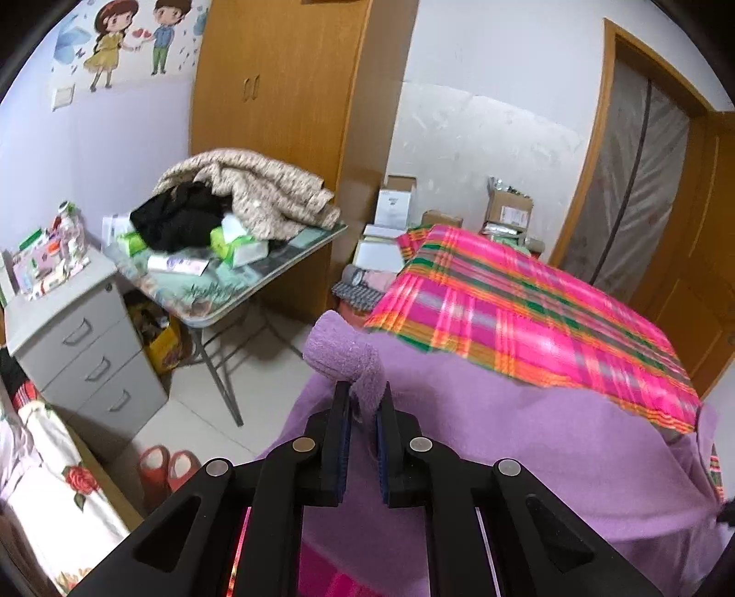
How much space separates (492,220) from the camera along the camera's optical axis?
44.88 inches

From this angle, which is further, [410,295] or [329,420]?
[410,295]

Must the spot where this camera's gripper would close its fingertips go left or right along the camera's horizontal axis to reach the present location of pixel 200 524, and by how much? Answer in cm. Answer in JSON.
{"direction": "left", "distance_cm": 3.8}

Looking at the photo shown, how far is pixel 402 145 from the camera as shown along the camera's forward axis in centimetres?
122.7

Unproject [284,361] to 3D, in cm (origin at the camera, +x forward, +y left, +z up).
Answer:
(112.2, 33.3, -18.8)

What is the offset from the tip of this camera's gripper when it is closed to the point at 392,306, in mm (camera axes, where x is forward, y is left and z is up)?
(204, -32, 45)

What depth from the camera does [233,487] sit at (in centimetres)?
6.2

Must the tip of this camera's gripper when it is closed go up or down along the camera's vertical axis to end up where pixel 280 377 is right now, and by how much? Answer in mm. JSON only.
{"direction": "down", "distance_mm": 206}

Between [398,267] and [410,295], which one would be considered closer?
[410,295]

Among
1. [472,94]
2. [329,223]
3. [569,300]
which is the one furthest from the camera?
[472,94]

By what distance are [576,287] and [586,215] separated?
3.950 feet

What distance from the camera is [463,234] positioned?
591 millimetres

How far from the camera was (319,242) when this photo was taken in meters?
0.737

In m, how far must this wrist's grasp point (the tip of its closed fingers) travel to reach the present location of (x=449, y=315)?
0.237

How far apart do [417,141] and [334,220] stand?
78.8cm

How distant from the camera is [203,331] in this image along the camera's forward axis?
3.629 feet

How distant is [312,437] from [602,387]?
0.389m

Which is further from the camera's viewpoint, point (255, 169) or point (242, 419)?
point (242, 419)

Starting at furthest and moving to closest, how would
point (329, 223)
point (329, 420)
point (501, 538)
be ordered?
1. point (329, 223)
2. point (329, 420)
3. point (501, 538)

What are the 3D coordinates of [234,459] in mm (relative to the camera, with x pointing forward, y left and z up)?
(765, 428, -464)

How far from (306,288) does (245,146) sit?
65.9cm

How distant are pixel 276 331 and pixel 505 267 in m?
0.911

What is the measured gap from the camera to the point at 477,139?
1074mm

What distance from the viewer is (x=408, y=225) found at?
4.358 ft

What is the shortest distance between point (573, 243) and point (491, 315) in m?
1.533

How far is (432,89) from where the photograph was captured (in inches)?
39.50

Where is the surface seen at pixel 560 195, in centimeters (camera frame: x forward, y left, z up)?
(104.5, -94.5, 58.5)
